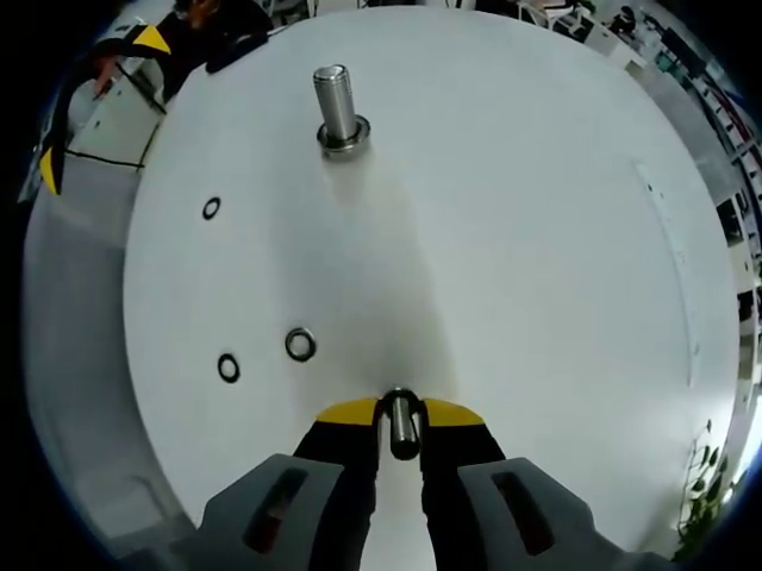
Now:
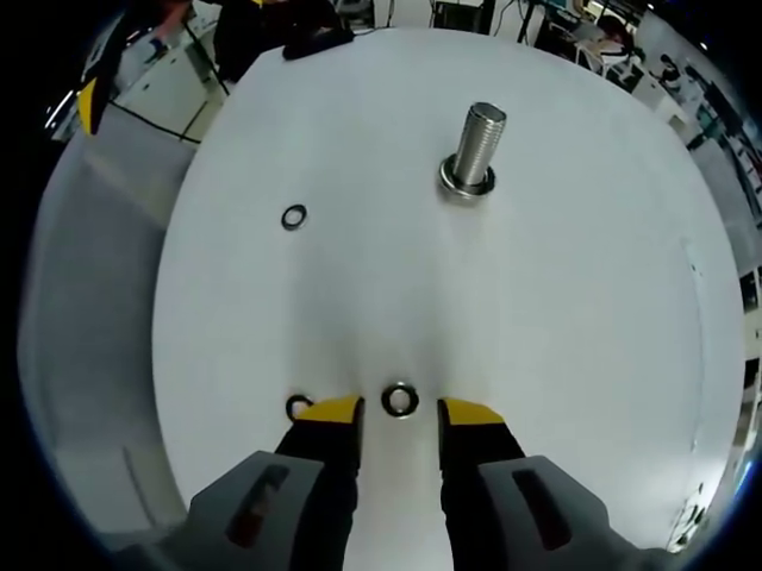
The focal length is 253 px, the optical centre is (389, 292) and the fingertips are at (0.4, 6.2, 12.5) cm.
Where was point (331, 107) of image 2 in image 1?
[245, 108]
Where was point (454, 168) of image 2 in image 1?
[325, 129]
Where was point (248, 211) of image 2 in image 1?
[180, 213]
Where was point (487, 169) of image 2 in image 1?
[359, 119]
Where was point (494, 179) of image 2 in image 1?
[368, 126]
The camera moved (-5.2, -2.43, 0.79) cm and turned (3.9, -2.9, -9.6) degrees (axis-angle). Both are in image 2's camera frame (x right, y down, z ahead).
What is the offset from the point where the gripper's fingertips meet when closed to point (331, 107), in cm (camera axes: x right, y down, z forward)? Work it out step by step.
Match in image 1: (245, 108)
Lens distortion: too large to triangulate
Estimated depth ≈ 18.0 cm
Right of the camera ≈ -5.2 cm
Down from the camera ≈ -16.7 cm
From the fingertips = (right, down, depth) - fingertips = (-5.2, -16.7, 18.0) - (0.4, 6.2, 12.5) = (-5.6, -22.9, 5.5) cm
Between the fingers? no
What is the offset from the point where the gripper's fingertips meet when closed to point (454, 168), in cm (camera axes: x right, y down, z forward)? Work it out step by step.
Match in image 1: (325, 129)
Lens distortion: too large to triangulate
Estimated depth ≈ 13.2 cm
Right of the camera ≈ 3.8 cm
Down from the camera ≈ -7.2 cm
From the fingertips = (right, down, depth) - fingertips = (3.8, -7.2, 13.2) - (0.4, 6.2, 12.5) = (3.4, -13.4, 0.7) cm
Between the fingers? no
